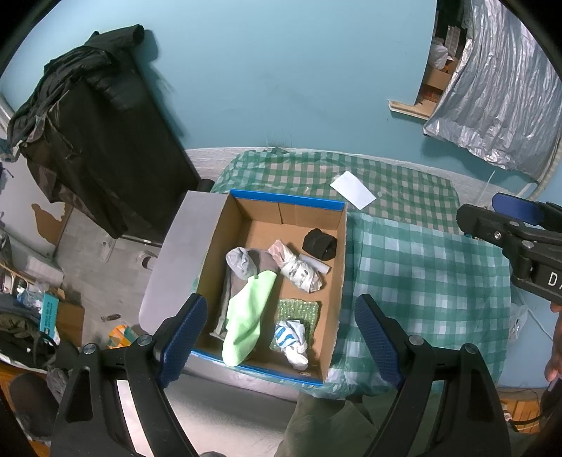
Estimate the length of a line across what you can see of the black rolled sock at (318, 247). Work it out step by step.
Real span: about 5.2 cm
Edges: (314, 257), (326, 233)
Span in pixels = sqrt((326 - 314)^2 + (257 - 233)^2) = 27 px
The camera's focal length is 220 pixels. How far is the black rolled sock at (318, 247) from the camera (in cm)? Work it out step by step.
Depth = focal length * real span / span in pixels = 220 * 5.2 / 27 = 42.4 cm
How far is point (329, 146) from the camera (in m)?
0.928
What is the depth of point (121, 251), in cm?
134.5
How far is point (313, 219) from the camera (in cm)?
44.5
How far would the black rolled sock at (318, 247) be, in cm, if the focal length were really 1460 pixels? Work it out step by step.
Depth = focal length * real span / span in pixels = 1460 * 5.2 / 27 = 281.2 cm
